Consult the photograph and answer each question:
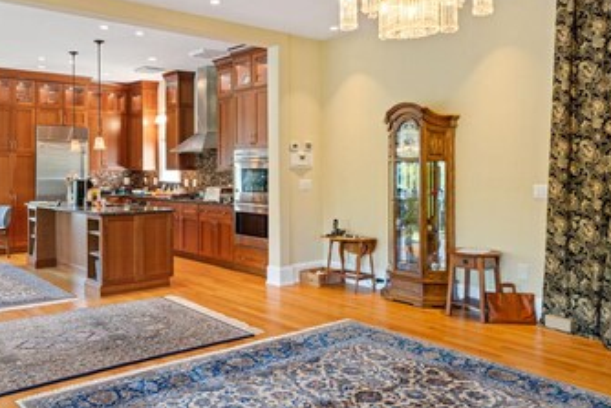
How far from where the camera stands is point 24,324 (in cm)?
449

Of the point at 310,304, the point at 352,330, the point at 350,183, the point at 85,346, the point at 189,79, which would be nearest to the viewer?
the point at 85,346

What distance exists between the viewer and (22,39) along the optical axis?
6434 millimetres

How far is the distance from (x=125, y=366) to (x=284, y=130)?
3.71m

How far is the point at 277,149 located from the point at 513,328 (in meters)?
3.10

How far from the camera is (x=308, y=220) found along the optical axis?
696cm

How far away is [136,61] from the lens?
26.5 feet

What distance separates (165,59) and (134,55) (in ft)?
1.70

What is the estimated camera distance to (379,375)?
375 centimetres

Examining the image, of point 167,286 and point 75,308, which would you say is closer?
point 75,308

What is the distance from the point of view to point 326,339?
447 centimetres

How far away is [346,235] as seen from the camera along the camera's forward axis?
6613 millimetres

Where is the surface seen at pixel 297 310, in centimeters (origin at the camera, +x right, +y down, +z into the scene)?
(-12, 102, 544)

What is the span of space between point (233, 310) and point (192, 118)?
4.86 meters

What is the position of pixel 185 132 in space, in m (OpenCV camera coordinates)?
(-2.14, -1.27, 9.34)

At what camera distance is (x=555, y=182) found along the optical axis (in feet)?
16.6

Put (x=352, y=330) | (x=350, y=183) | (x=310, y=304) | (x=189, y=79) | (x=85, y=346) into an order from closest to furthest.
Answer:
1. (x=85, y=346)
2. (x=352, y=330)
3. (x=310, y=304)
4. (x=350, y=183)
5. (x=189, y=79)

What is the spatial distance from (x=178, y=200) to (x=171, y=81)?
231 cm

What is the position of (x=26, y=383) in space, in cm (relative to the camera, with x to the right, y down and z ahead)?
(-178, 114, 331)

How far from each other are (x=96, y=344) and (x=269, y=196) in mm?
3121

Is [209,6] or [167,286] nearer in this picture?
[209,6]

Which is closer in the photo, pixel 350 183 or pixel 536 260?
pixel 536 260

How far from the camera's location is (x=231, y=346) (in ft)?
13.9
